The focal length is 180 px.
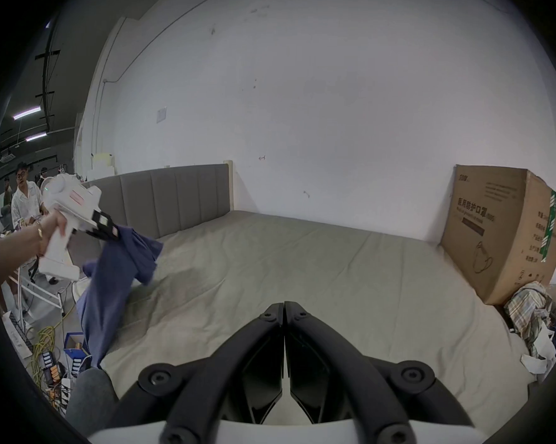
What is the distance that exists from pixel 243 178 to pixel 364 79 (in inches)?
41.71

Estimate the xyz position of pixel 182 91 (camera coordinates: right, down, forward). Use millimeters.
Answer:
(-989, -1333, 1340)

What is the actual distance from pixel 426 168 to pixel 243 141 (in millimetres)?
1207

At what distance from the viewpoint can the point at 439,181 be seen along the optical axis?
72.8 cm

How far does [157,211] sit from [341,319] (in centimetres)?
92.5

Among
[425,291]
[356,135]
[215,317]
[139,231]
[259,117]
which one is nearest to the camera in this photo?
[215,317]

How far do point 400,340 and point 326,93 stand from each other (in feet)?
3.966

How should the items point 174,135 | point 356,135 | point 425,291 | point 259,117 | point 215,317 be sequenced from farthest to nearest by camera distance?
point 174,135, point 259,117, point 356,135, point 425,291, point 215,317

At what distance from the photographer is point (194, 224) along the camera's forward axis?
1.034 metres

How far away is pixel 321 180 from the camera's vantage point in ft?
3.450

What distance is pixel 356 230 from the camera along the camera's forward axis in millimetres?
979

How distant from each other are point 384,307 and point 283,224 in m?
0.724

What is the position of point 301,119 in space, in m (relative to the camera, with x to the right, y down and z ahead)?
(0.142, -0.641, 0.993)

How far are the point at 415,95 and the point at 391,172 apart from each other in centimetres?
51.0

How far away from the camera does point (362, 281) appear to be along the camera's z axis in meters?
0.521

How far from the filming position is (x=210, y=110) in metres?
1.258

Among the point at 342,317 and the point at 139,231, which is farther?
the point at 139,231

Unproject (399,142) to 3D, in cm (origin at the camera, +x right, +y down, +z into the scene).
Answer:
(67.0, -45.4, 78.4)

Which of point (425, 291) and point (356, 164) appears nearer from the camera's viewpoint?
point (425, 291)

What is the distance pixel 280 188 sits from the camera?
1186 mm

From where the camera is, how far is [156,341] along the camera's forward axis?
27.5 cm

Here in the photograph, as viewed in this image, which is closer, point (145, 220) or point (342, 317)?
point (342, 317)

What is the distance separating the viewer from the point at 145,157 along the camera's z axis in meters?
1.875
